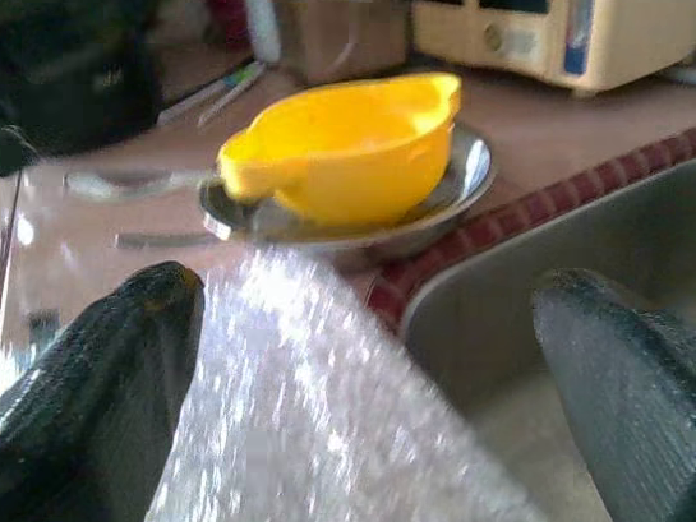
[request] From the camera's point of view, is the bubble wrap located at column 312, row 423 more than 30 cm away? Yes or no?
[reply] No
[request] Could you estimate how much farther the surface at column 291, row 79 is from the camera than the surface at column 692, row 13?
[reply] 17.9 cm
[request] If I'm looking through this camera, how far away is the surface at column 420, row 402?
[reply] 15.9 cm
[request] Check which of the surface at column 415, row 276 and the surface at column 691, row 185 is farther from the camera.
[reply] The surface at column 691, row 185
[request] Please estimate how far the surface at column 291, row 79 lies from the bubble wrap located at column 312, row 423.
[reply] 44.9 cm
[request] Estimate how far from the lens the surface at column 447, row 87 is.
[reply] 28.7 cm
